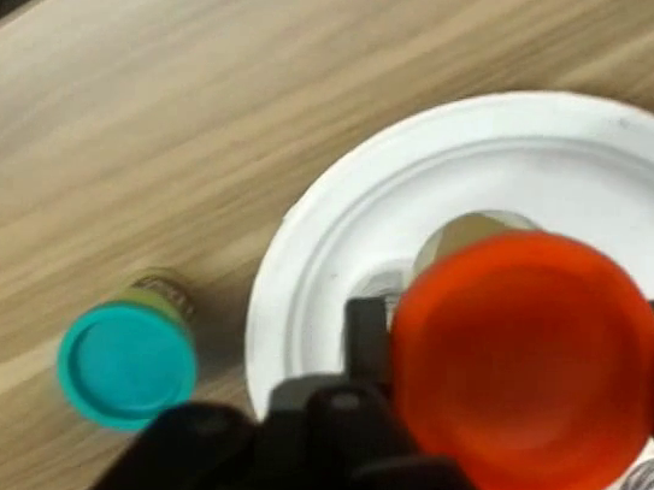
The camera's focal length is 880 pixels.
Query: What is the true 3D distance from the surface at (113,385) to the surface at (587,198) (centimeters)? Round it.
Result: Close to 20 cm.
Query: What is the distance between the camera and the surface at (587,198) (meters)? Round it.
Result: The camera is 0.35 m from the surface at (587,198).
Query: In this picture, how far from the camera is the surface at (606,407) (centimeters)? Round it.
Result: It's about 16 cm away.
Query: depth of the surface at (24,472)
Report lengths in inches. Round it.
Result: Roughly 16 in.
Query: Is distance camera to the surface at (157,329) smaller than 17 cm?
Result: no
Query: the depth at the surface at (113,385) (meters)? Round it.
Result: 0.34 m.
